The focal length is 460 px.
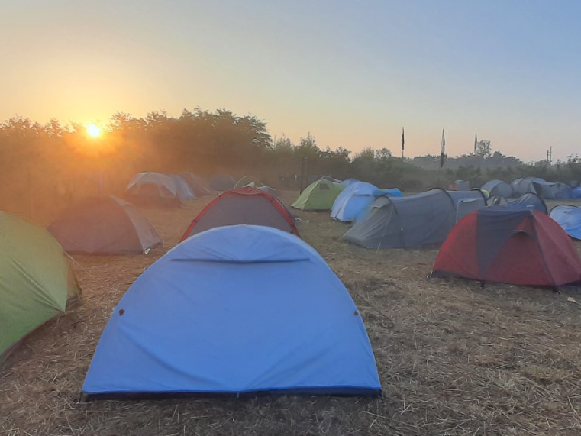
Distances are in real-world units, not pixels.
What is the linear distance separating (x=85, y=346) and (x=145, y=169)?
79.4 ft

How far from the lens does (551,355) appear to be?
4.97 m

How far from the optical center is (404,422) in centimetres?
361

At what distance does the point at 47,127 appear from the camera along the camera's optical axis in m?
18.4

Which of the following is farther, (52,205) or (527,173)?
(527,173)

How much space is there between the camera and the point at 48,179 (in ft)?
47.2

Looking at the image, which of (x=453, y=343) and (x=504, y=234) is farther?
(x=504, y=234)

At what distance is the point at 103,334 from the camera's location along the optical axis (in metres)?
3.81

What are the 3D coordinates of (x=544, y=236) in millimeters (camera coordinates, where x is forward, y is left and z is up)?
(7436, -4075, -285)

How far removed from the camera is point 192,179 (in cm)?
2499

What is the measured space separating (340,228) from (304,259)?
1063cm

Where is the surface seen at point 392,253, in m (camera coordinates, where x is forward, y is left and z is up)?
(10.75, -2.36, -0.81)

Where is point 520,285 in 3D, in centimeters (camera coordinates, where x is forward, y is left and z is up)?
(751, -371, -109)

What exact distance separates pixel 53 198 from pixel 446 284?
11.7 meters

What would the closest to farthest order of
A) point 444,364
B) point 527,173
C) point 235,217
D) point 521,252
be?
point 444,364
point 521,252
point 235,217
point 527,173

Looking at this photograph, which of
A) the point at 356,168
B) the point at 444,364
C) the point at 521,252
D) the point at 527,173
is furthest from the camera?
the point at 527,173

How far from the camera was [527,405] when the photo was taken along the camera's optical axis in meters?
3.92

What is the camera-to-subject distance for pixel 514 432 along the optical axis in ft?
11.5

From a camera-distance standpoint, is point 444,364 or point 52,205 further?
point 52,205

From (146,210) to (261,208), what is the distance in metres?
10.5

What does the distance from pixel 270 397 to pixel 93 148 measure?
71.3 feet

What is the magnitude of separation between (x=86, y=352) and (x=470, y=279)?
600 cm

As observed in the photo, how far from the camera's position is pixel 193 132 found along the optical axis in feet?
105
